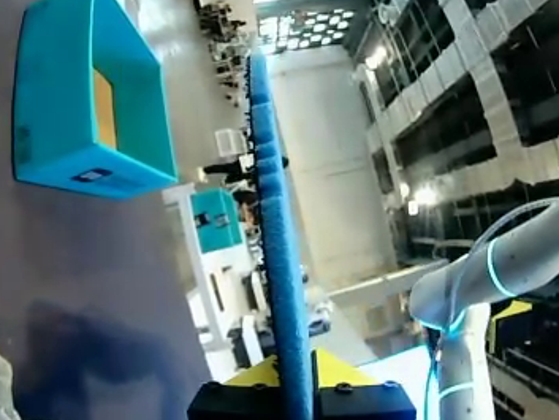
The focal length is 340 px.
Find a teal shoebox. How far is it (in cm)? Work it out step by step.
Pixel: (216, 210)
Endpoints: (211, 191), (223, 248)
Apparent span = √((223 − 211)² + (248 − 191)²) = 58 px
Actual span ≈ 27.5 cm
Depth = focal length × actual span ÷ apparent span = 340 × 27.5 ÷ 58 = 161.2 cm
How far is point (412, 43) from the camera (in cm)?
775.5
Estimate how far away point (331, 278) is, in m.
9.588
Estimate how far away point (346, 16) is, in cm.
892.9
